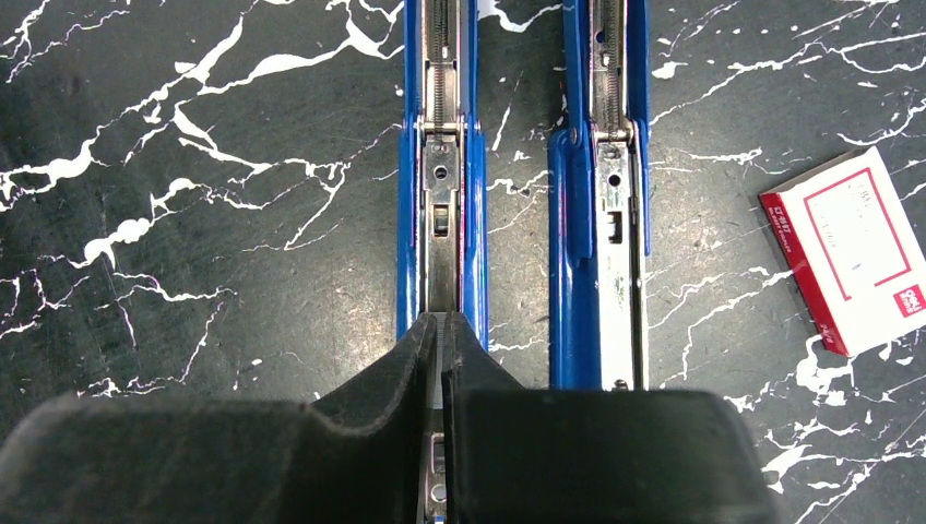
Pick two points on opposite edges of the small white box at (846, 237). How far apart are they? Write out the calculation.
Real span ≈ 7.0 cm
Edges: (816, 168), (891, 339)
Span in pixels = √((891 − 816)² + (339 − 168)²) = 187 px
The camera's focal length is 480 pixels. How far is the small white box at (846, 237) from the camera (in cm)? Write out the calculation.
Depth = focal length × real span ÷ span in pixels = 480 × 7.0 ÷ 187 = 18.0 cm
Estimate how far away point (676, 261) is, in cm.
18.4
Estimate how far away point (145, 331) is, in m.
0.19
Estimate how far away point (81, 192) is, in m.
0.18
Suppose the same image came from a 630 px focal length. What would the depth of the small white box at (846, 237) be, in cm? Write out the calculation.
Depth = focal length × real span ÷ span in pixels = 630 × 7.0 ÷ 187 = 23.6 cm
